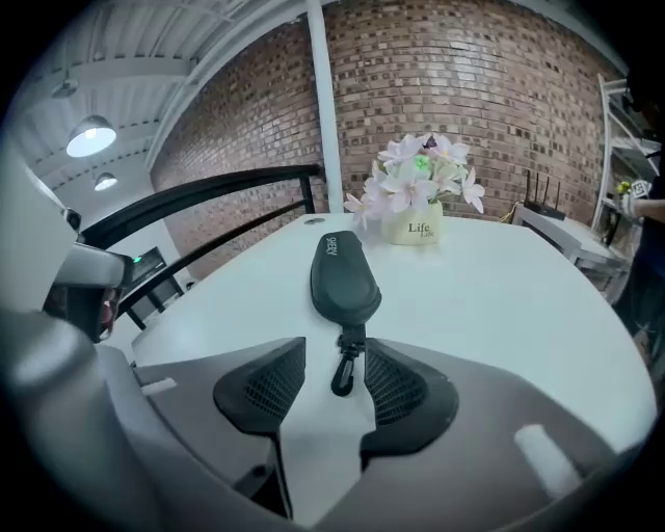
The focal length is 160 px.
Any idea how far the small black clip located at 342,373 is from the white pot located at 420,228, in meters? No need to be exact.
0.25 meters
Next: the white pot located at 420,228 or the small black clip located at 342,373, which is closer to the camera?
The small black clip
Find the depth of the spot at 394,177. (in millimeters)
193 millimeters
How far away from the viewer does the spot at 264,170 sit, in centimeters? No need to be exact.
64 centimeters
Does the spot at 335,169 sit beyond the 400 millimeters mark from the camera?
Yes
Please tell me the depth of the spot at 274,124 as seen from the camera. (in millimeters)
962 millimeters
